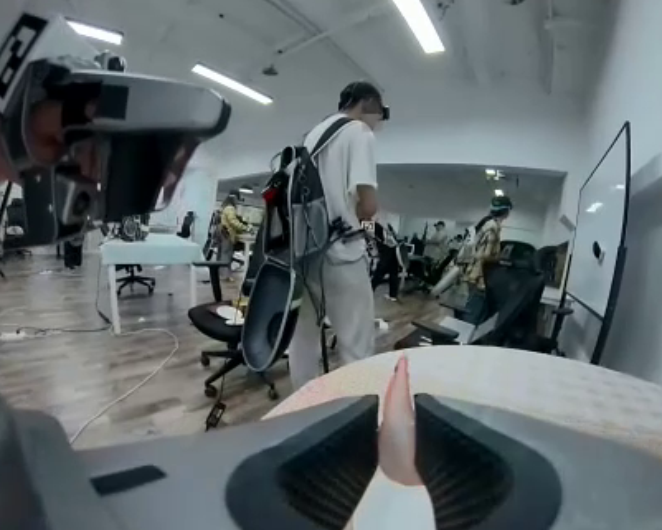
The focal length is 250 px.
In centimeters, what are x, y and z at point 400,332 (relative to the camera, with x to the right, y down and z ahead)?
(77.5, 78.1, 271.4)

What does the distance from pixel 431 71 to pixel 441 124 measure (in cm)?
79.2

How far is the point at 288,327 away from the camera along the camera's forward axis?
0.930 m

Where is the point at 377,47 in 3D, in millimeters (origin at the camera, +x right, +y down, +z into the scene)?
(434, -2777, 2595)

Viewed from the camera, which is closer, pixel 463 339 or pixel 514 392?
pixel 514 392

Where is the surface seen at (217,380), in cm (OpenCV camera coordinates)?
(-80.6, 77.0, 161.9)

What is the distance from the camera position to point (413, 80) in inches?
121.44

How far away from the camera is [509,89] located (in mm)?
2234

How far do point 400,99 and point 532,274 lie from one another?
342.2 cm

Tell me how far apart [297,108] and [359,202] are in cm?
470.3

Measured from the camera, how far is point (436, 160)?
297.3 cm

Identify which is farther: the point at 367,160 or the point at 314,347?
the point at 314,347

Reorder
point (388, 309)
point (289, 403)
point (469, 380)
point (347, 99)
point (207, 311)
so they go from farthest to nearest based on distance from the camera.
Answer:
point (388, 309) → point (207, 311) → point (347, 99) → point (469, 380) → point (289, 403)

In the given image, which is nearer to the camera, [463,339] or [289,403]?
[289,403]

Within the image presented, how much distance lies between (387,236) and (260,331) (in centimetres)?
330.8

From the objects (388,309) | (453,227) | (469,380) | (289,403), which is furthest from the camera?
(453,227)

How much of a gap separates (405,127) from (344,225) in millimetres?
3110

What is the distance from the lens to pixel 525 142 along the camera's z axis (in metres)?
2.180

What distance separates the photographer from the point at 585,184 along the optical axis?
1218 mm

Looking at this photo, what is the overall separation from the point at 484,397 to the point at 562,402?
0.173 m

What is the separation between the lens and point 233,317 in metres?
1.489

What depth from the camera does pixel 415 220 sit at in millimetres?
5232

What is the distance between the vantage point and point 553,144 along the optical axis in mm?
1953
